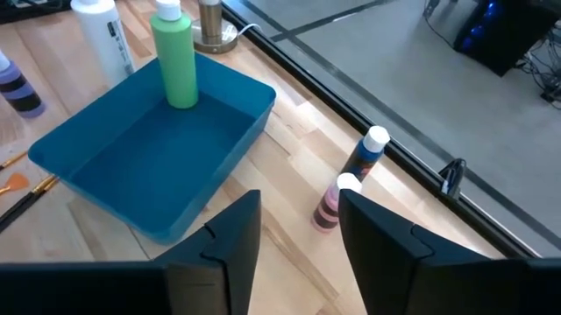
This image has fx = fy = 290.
In the camera's view, shifting the gripper which way, right or left, would narrow the sideways gap to the green bottle located at x=176, y=65?
A: left
B: right
A
Which side of the photo is the teal tray located at x=140, y=166 on, right or left?
A: left
B: right
A
Pulling the teal tray located at x=140, y=166 to centre it in the picture: is the trailing edge its right or left side?
A: left
B: right
A
